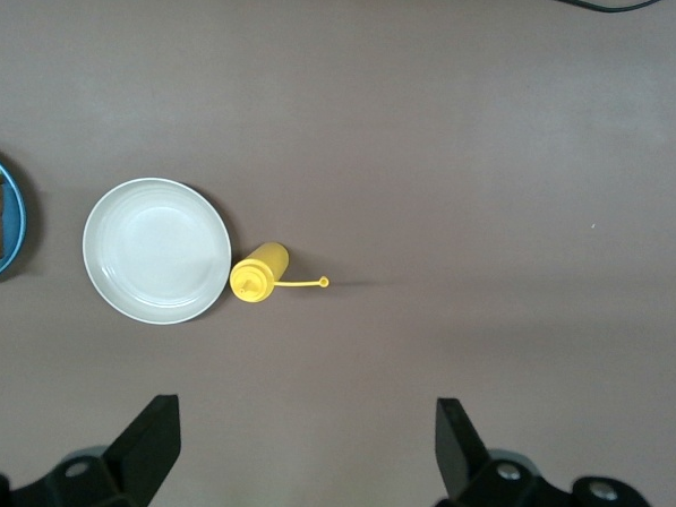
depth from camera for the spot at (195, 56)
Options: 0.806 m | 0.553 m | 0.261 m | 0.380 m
0.553 m
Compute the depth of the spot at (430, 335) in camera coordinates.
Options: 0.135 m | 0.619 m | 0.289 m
0.619 m
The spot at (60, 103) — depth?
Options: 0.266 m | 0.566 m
0.566 m
